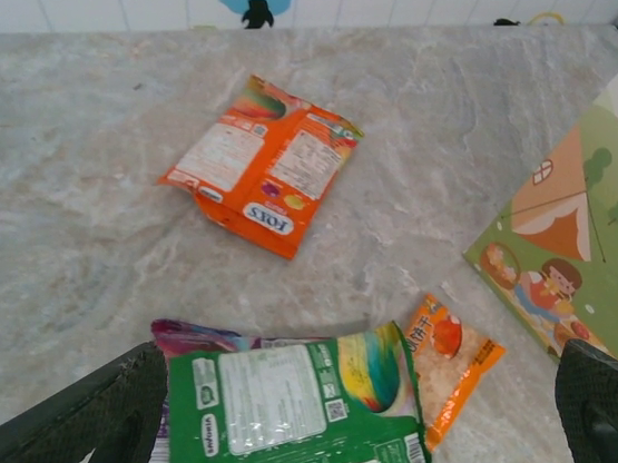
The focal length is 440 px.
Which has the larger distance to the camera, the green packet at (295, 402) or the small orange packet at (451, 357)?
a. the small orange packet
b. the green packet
a
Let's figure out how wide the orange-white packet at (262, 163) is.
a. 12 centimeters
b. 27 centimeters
a
